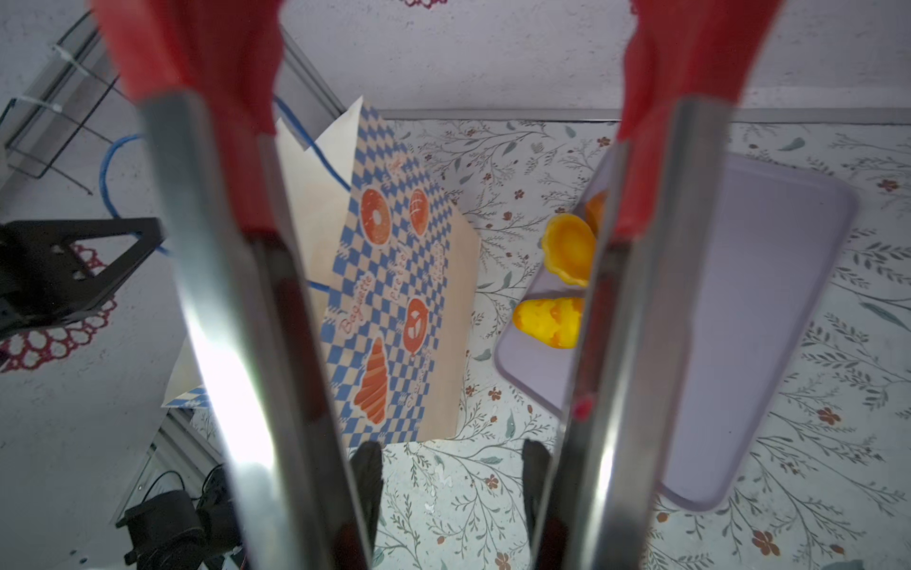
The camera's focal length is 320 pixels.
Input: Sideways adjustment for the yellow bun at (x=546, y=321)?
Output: right: 120 mm
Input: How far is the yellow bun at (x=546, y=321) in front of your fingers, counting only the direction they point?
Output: 264 mm
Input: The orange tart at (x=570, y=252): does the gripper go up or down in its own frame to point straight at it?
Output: down
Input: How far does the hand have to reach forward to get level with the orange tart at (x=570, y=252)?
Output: 307 mm
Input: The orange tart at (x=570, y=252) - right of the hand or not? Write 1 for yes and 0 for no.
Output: 1
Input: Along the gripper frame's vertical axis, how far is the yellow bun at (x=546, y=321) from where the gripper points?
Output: down: 135 mm
